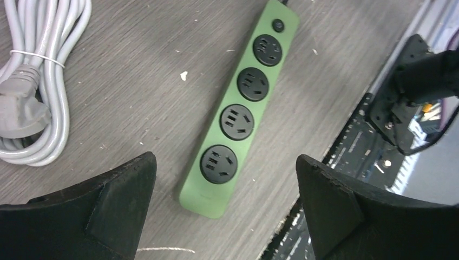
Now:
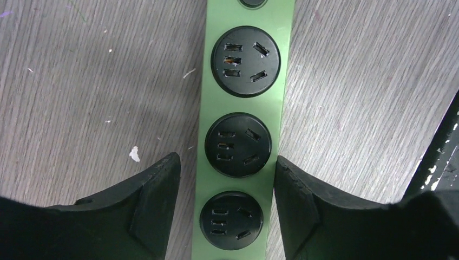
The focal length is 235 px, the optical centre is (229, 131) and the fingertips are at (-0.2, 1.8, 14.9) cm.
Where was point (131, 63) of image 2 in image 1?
[203, 31]
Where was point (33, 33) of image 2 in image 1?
out of view
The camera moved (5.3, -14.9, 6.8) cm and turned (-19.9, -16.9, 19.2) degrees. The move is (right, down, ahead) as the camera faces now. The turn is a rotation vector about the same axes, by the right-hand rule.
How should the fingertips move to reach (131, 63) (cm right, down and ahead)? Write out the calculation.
In image 1: (203, 31)
Lens distortion: small
With the camera's turn undone = (203, 31) rotated by (19.9, 16.9, -19.2) degrees = (219, -78)
Disparity in y = -78 - 63 = -141 px
Pixels from centre = -78 - 131 = -209 px
Depth = (focal length · move down - pixels from centre · move ahead) / disparity = (235 · (-14.9) - (-209) · 6.8) / (-141) = (-3501.5 - (-1421.2)) / (-141) = -2080.3 / (-141) = 14.8 cm
Right of the camera = (x - centre x) · depth / focal length = (131 - 229) · 14.8 / 235 = -6.2 cm
Down from the camera = (y - centre y) · depth / focal length = (63 - 131) · 14.8 / 235 = -4.3 cm
From the fingertips = (right, down, depth) - fingertips = (-6.2, -4.3, 14.8) - (-0.2, 1.8, 14.9) = (-6.0, -6.1, -0.1) cm
Between the fingers? no
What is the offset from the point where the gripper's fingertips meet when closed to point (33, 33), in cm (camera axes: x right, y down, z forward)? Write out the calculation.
In image 1: out of view, so can't triangulate
Depth ≈ 14.2 cm
Right of the camera ≈ -12.0 cm
Down from the camera ≈ -6.0 cm
From the fingertips = (right, down, depth) - fingertips = (-12.0, -6.0, 14.2) - (-0.2, 1.8, 14.9) = (-11.8, -7.8, -0.7) cm
Between the fingers? no
